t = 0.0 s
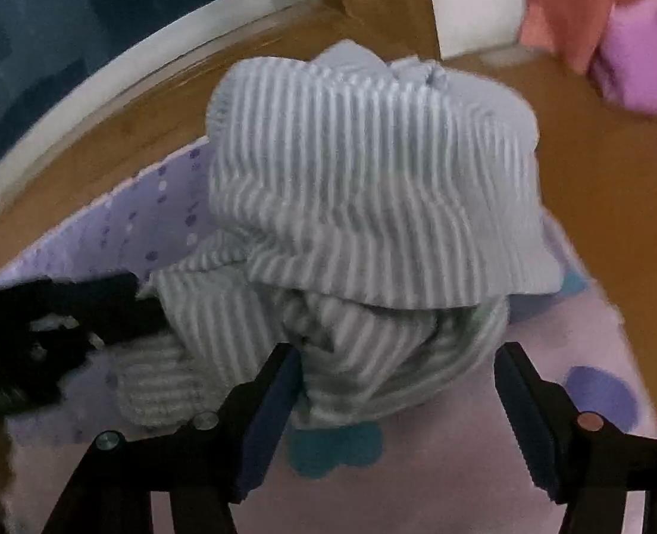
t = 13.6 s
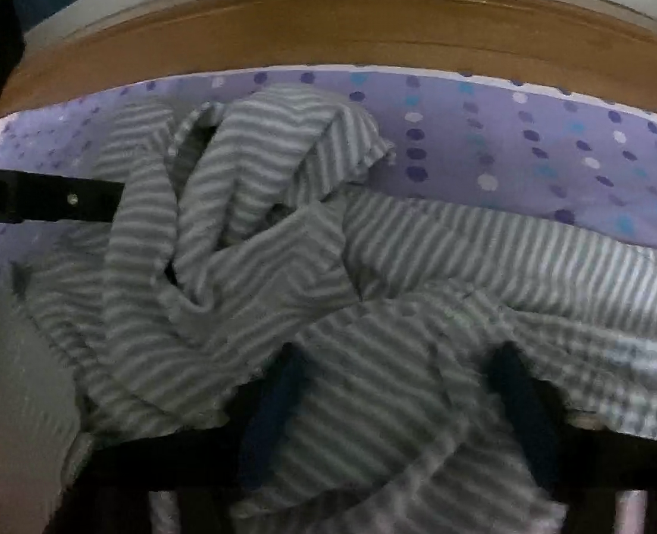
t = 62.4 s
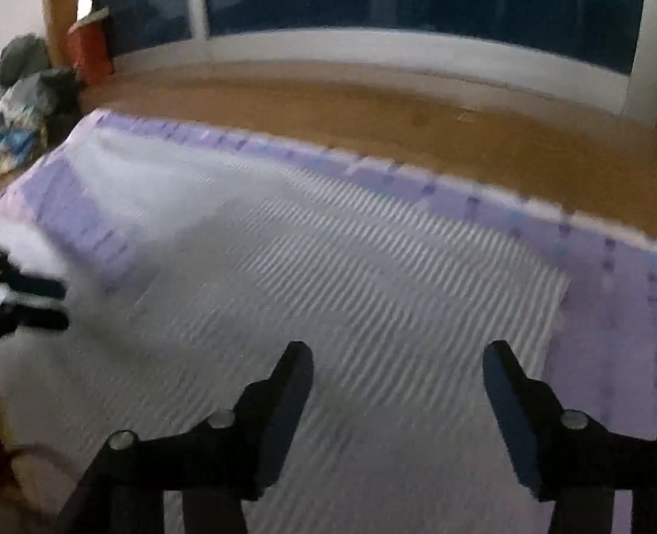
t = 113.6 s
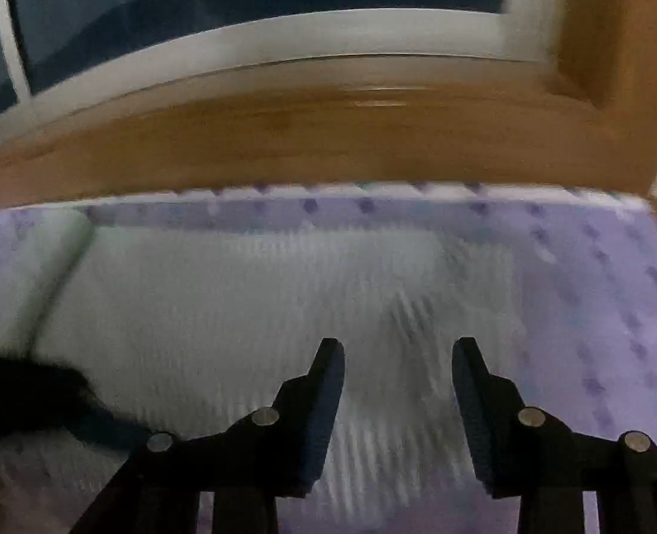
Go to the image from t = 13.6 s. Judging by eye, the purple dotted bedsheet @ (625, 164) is 178 millimetres from the camera.
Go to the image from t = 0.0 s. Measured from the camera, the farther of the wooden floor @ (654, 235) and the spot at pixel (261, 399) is the wooden floor @ (654, 235).
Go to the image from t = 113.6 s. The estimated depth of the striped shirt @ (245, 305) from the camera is 206 millimetres.
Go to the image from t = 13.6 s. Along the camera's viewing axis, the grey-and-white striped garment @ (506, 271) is 140 millimetres out.
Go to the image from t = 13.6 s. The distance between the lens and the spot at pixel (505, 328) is 117 millimetres.
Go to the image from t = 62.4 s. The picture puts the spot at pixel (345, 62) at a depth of 411 millimetres.
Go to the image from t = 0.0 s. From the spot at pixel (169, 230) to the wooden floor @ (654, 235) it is 386 millimetres.
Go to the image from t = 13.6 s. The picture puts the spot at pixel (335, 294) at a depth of 147 millimetres.
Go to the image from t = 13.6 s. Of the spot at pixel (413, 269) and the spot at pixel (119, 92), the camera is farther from the spot at pixel (119, 92).
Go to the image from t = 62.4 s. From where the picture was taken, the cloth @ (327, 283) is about 235 millimetres away.
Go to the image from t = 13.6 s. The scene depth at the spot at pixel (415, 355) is 119 millimetres.
